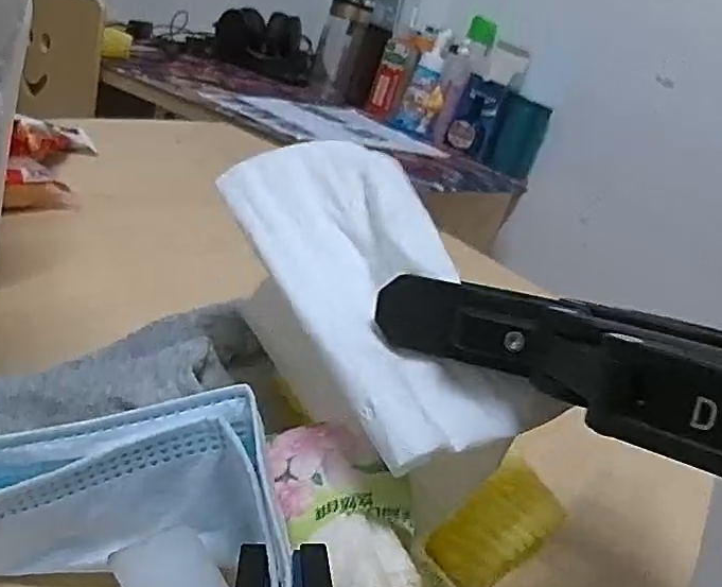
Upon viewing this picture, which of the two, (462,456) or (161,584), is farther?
(462,456)

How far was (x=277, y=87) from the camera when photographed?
3.565 ft

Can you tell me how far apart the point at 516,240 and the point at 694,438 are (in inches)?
42.66

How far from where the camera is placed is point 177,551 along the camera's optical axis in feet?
0.450

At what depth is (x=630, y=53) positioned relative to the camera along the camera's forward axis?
3.288 ft

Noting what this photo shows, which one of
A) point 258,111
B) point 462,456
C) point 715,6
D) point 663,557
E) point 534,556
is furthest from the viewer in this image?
point 715,6

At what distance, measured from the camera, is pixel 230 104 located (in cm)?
82.2

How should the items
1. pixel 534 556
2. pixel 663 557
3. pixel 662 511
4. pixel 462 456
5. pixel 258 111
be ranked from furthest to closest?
1. pixel 258 111
2. pixel 662 511
3. pixel 663 557
4. pixel 534 556
5. pixel 462 456

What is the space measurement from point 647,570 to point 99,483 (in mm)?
241

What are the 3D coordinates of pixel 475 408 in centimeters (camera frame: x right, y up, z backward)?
(2.7, -2.6, -15.1)

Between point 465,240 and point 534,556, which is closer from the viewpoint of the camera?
point 534,556

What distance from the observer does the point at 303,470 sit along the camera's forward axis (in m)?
0.157

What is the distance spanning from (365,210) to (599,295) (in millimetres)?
1016

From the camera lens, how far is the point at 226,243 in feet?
1.324

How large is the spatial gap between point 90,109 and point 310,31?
63.8cm

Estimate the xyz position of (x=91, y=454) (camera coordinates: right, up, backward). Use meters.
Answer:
(-0.057, -0.034, -0.128)

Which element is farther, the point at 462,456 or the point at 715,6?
the point at 715,6

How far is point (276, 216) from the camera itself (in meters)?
0.165

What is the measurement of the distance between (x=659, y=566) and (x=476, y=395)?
18.6 centimetres

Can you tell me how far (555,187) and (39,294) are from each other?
39.02 inches

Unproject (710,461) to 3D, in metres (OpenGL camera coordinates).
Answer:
(0.068, -0.029, -0.110)

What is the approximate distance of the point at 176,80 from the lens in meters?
0.895

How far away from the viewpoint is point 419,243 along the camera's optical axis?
0.554 feet
